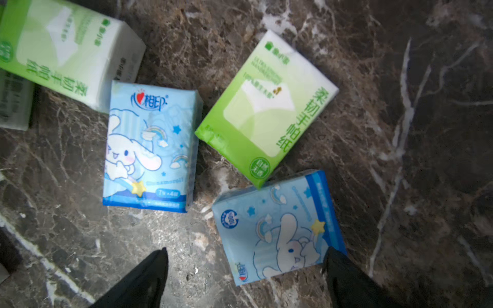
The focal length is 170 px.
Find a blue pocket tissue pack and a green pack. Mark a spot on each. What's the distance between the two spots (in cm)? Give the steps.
Blue pocket tissue pack: at (154, 114), depth ≈ 10.3 cm
Green pack: at (278, 93), depth ≈ 9.8 cm
Difference across the image ≈ 7.3 cm
Depth difference = 10.3 - 9.8 = 0.5 cm
Total distance = √(difference across the image² + depth difference²) = √(7.3² + 0.5²) = 7.3 cm
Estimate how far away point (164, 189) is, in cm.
10.7
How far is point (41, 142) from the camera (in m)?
0.137
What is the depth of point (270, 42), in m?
0.098
